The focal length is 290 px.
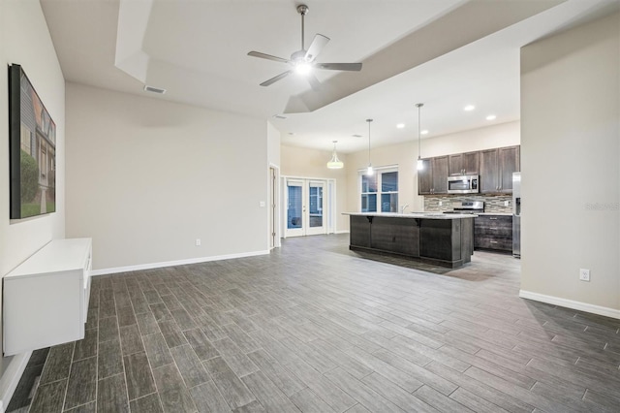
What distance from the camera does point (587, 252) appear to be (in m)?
2.99

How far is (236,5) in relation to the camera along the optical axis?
3070mm

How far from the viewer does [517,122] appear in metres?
6.61

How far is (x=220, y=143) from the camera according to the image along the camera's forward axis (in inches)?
231

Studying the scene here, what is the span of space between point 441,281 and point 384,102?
3.25m

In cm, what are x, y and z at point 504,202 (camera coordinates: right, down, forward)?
(473, -11, 700)

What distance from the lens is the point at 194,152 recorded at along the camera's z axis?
18.2 ft

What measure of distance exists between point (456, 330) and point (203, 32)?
430cm

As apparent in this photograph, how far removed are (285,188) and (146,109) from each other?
16.1ft

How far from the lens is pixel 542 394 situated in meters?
1.75

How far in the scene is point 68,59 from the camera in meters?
3.77

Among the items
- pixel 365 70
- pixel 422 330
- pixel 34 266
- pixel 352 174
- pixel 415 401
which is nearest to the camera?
pixel 415 401

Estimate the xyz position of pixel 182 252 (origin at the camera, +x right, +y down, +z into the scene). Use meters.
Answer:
(-2.41, 0.87, 5.44)

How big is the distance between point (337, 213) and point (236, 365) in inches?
349

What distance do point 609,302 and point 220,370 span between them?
375 centimetres

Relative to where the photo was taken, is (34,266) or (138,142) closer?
(34,266)

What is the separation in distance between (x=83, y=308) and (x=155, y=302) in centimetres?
152

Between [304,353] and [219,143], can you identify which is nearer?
[304,353]

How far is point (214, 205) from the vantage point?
5.79 metres

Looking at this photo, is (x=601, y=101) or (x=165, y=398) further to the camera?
(x=601, y=101)

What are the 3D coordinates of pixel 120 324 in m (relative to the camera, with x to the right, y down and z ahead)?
(-1.85, 1.15, 2.81)

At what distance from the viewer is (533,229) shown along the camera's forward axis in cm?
337

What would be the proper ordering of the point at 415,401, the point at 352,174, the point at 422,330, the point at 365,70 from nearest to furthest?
1. the point at 415,401
2. the point at 422,330
3. the point at 365,70
4. the point at 352,174
